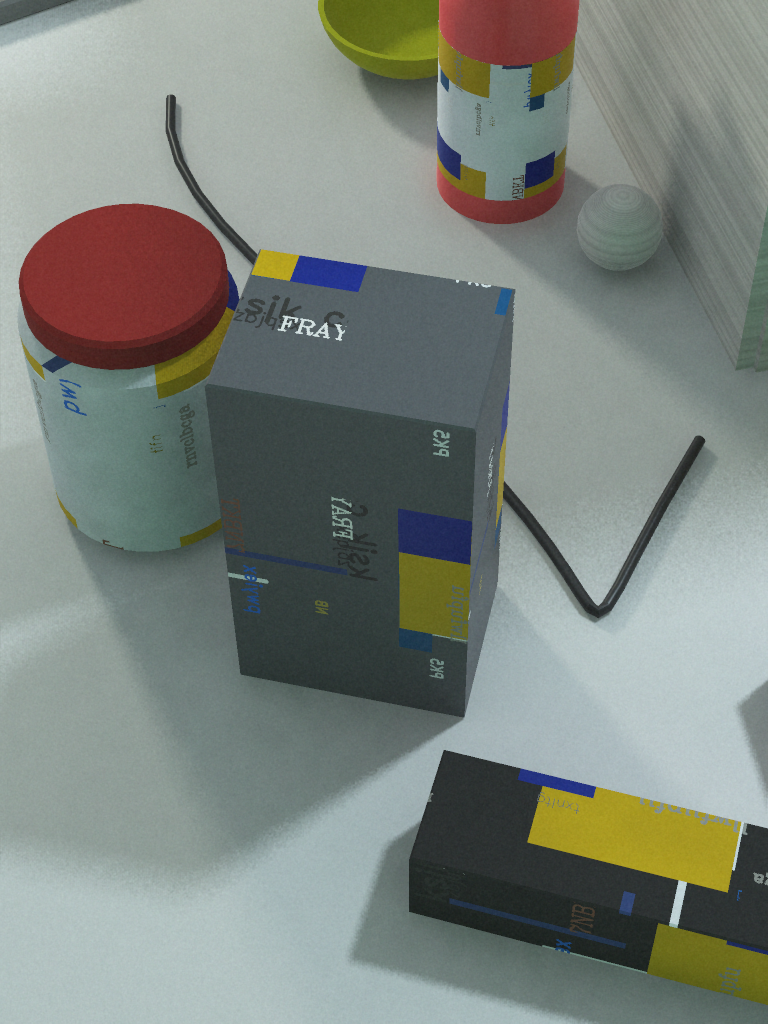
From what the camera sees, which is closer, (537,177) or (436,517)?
(436,517)

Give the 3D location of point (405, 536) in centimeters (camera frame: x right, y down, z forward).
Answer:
(0.7, 0.8, 65.1)

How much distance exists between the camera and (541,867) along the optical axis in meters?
0.646

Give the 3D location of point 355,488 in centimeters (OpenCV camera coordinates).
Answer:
(-1.0, -0.8, 63.7)

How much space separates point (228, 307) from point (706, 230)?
0.243 metres

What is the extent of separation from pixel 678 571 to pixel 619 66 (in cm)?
27.9

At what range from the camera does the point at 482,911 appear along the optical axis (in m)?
0.663

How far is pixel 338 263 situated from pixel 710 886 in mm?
248

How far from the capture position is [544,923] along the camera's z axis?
25.85 inches

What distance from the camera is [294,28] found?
100.7 cm

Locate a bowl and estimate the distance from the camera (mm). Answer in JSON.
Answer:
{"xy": [385, 35], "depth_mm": 996}

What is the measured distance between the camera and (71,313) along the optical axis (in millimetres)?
698

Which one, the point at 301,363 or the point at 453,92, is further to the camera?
the point at 453,92

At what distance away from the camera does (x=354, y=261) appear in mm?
893

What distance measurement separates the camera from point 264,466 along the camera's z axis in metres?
0.640

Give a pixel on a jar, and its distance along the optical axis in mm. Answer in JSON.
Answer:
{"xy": [128, 370], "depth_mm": 700}

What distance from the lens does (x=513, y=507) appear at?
31.24 inches

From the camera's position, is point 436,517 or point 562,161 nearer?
point 436,517

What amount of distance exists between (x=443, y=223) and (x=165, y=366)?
0.817 feet
